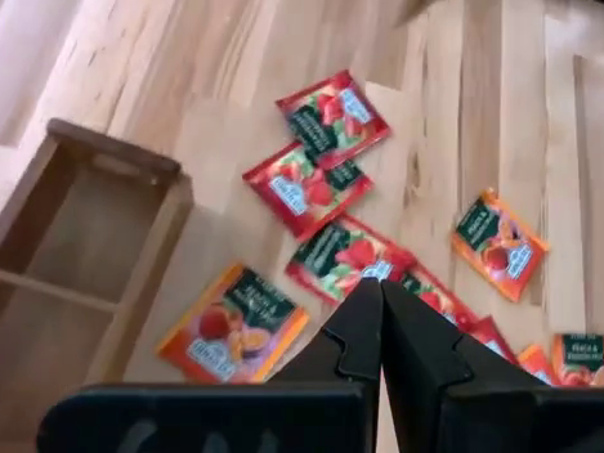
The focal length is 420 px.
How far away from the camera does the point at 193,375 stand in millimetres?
264

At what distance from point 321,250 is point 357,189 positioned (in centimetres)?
5.6

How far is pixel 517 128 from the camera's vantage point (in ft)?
1.216

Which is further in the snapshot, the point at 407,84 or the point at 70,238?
the point at 407,84

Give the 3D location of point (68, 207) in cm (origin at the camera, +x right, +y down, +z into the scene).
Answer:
(-14.2, -1.1, 27.2)

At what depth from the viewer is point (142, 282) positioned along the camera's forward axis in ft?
0.766

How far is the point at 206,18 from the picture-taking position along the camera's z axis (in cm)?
33.9

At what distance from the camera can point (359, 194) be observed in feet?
1.036

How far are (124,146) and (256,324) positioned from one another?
13.3 cm

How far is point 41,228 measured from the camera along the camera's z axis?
0.259 meters

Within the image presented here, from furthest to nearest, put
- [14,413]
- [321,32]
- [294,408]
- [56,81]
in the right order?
[321,32], [56,81], [14,413], [294,408]

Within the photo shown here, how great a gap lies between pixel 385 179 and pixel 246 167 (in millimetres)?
108

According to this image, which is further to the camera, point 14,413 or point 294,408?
point 14,413

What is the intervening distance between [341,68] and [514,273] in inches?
8.76

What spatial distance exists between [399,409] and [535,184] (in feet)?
1.127

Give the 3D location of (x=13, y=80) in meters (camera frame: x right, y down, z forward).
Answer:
(-0.190, -0.097, 0.298)

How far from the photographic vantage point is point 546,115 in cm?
38.2

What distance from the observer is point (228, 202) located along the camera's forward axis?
30.2cm

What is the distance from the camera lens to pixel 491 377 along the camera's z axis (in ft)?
0.187

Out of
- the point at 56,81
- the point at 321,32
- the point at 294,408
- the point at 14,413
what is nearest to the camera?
the point at 294,408

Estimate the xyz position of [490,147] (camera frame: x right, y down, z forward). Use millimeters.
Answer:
(169, -71, 358)

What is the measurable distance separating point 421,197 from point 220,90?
177 mm

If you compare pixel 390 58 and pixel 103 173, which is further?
pixel 390 58
